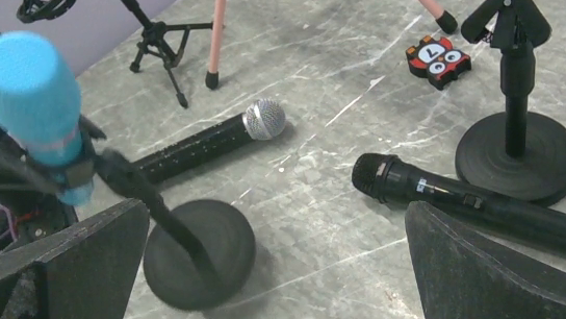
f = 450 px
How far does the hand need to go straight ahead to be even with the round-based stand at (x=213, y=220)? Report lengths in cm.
16.3
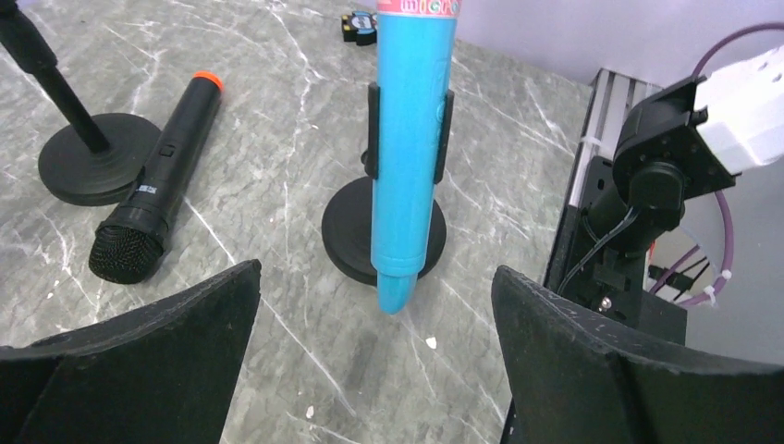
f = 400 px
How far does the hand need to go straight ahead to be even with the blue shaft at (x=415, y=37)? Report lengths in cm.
8.7
